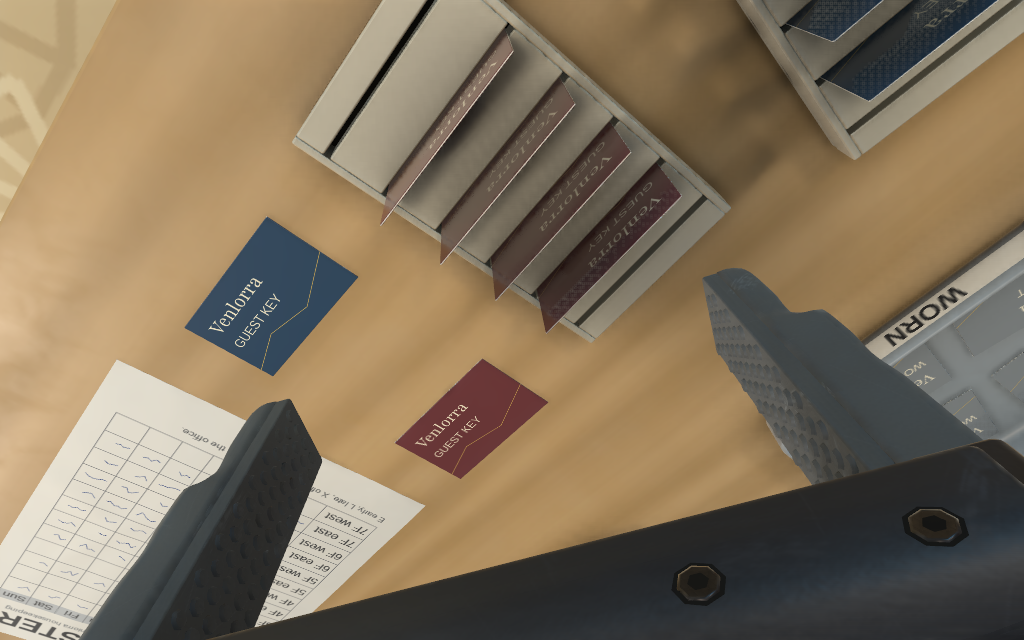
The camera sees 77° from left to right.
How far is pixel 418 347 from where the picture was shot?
368 millimetres

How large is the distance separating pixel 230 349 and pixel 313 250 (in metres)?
0.082

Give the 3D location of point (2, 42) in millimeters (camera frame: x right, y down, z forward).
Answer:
(-776, -422, 975)

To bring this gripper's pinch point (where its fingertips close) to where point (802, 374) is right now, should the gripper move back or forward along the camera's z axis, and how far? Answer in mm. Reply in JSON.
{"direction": "back", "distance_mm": 53}

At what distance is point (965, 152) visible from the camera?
12.83 inches

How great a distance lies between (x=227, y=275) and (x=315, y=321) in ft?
0.165

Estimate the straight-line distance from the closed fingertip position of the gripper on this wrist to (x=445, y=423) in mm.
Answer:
253

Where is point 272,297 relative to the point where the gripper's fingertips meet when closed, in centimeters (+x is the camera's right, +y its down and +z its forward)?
(-12.5, -2.5, 18.6)

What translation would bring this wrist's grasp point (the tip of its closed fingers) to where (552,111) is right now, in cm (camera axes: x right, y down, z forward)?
(1.9, -9.6, 10.1)

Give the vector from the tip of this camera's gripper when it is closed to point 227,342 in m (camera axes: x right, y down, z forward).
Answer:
(-0.155, -0.001, 0.200)

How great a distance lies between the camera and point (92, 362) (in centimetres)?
35.7

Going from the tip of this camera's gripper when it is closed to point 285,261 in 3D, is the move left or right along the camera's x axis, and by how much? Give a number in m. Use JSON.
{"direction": "left", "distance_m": 0.114}

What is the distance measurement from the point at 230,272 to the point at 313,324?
5.0 cm

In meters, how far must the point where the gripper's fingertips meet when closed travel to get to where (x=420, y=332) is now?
0.212

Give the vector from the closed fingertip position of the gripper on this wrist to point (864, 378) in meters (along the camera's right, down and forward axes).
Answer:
(0.055, -0.004, -0.060)

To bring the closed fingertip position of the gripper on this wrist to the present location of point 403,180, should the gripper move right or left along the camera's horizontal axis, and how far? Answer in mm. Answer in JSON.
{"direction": "left", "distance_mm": 43}

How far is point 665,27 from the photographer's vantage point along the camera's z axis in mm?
283

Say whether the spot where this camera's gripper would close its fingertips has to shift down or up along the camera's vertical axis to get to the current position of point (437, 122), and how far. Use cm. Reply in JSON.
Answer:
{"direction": "up", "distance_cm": 9.9}

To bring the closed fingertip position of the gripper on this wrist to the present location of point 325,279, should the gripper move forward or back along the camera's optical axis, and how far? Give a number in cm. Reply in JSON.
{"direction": "forward", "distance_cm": 18.3}

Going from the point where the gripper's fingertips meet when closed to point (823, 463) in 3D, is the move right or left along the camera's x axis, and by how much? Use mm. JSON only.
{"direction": "right", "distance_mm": 50}
